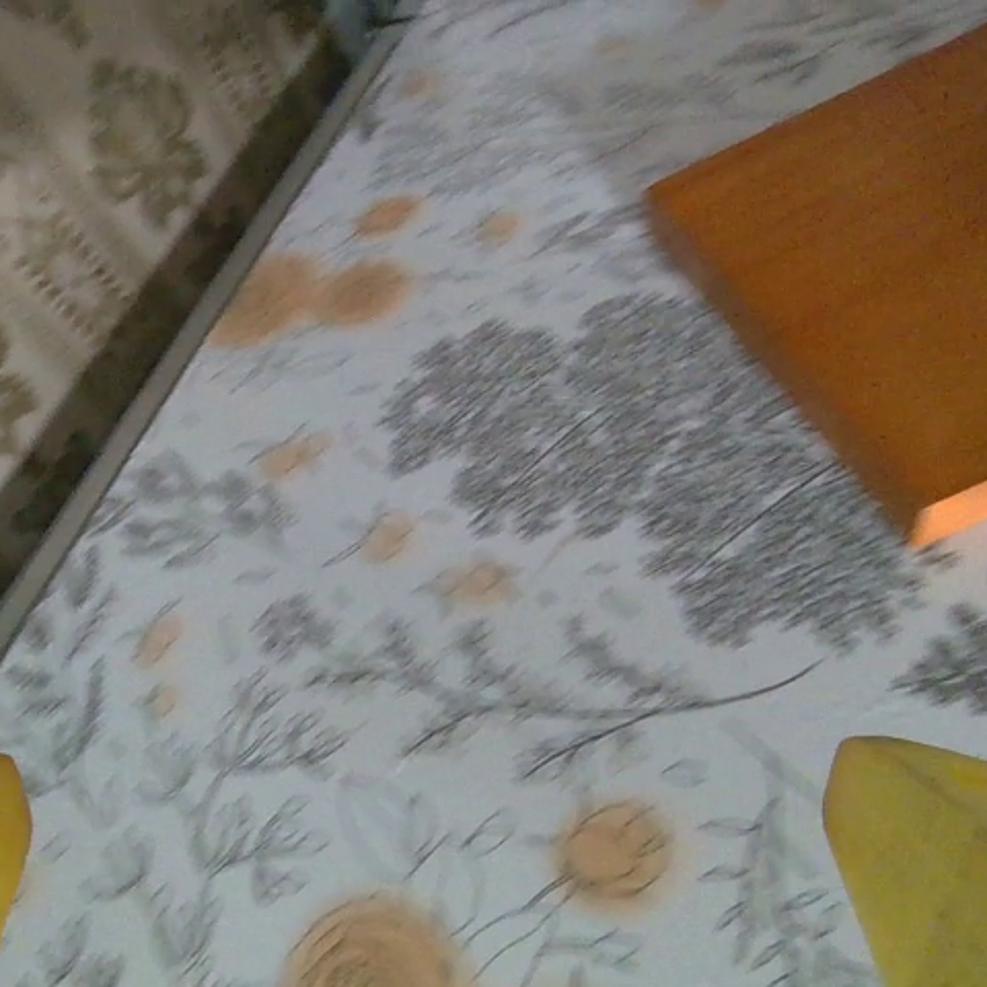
How far is it from the fingertips to the orange board at x=874, y=247 in millimetres? Roughly is fine. Answer in a sentence.
Answer: I'd put it at 171 mm.
